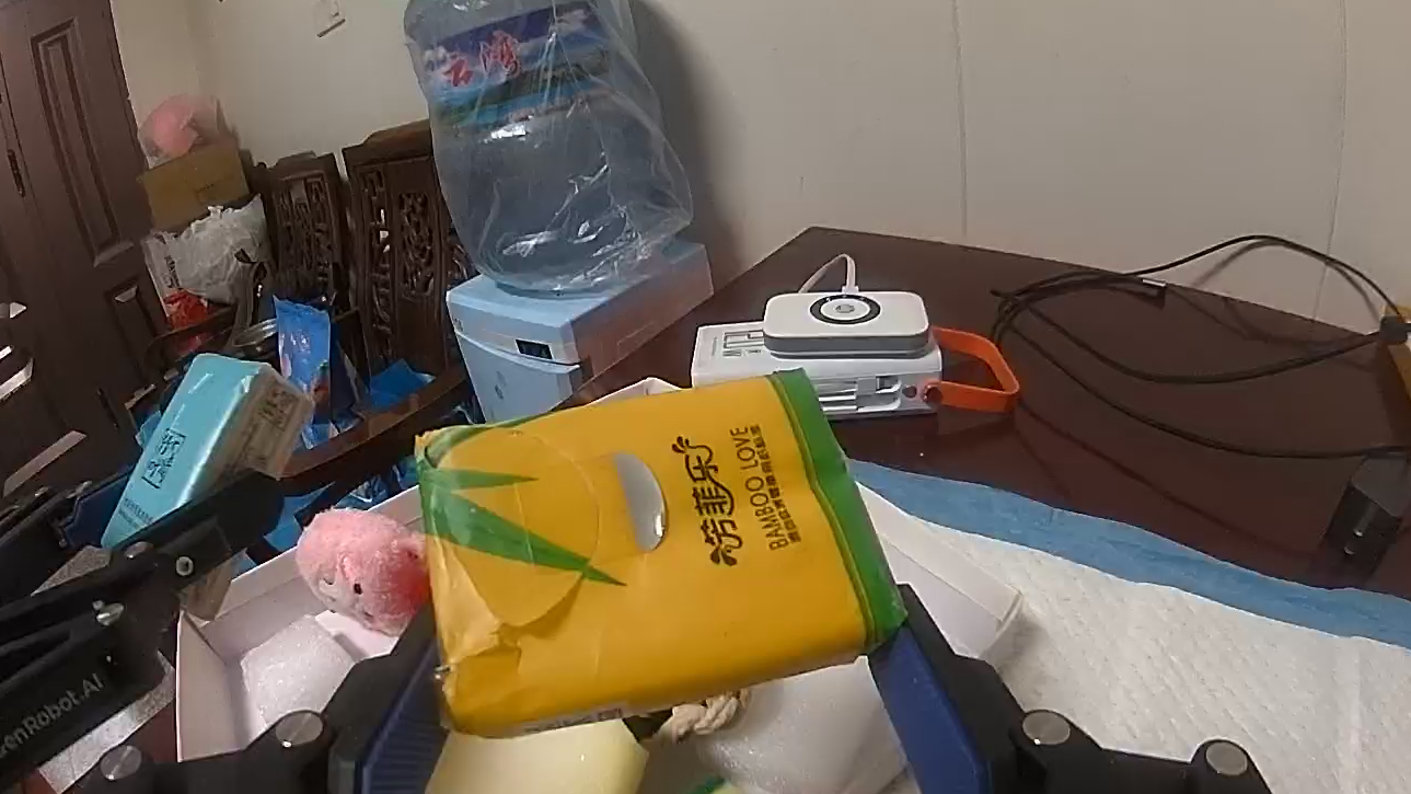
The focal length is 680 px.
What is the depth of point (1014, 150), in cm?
56.2
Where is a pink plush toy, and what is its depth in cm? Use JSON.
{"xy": [362, 563], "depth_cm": 26.8}
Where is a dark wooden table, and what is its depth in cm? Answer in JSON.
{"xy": [1171, 479], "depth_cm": 29.6}
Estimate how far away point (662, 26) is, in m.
0.735
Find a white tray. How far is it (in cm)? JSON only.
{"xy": [964, 607], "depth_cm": 24.0}
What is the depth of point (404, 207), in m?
1.186
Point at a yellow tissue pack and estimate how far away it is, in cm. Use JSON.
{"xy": [647, 552], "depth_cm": 10.2}
